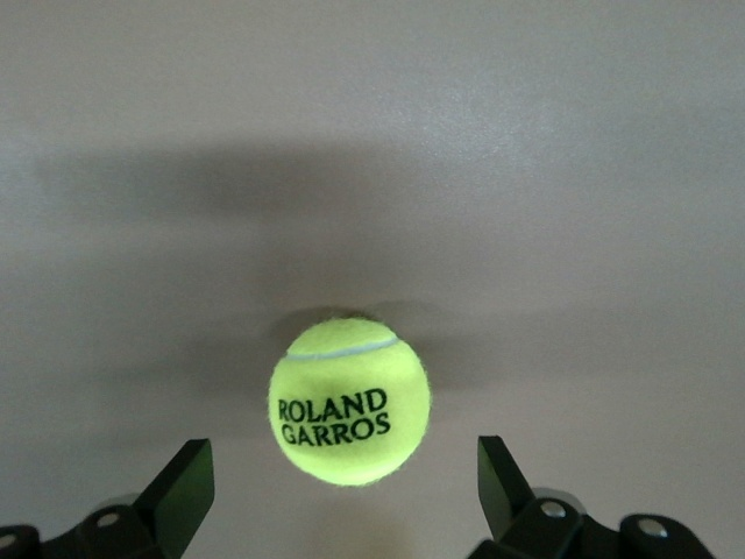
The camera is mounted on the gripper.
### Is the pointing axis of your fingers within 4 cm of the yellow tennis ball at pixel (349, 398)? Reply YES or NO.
YES

